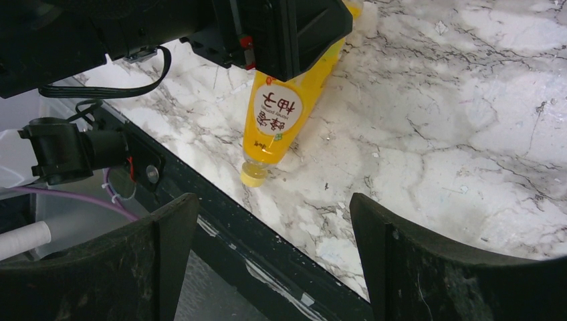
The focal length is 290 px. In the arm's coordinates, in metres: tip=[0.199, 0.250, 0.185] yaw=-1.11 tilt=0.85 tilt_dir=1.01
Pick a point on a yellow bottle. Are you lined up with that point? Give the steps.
Yellow bottle: at (282, 103)
Spot straight below the gripper: (364, 154)
Gap right in the image ~ -0.059 m
Gap up in the image ~ 0.050 m
Image right, in the arm's axes = (cos(yaw), sin(yaw)) = (cos(-1.11), sin(-1.11)) = (0.445, -0.896)
Image up, in the arm's axes = (-sin(yaw), cos(yaw)) = (0.896, 0.445)
Move = gap right * image right + gap up * image up = -0.059 * (0.445, -0.896) + 0.050 * (0.896, 0.445) = (0.019, 0.075) m
Goal = tip + move = (0.199, 0.250) + (0.019, 0.075) = (0.218, 0.325) m
Distance to move = sqrt(0.019**2 + 0.075**2) = 0.077 m
Lined up (within 0.02 m)? 0.077 >= 0.02, so no
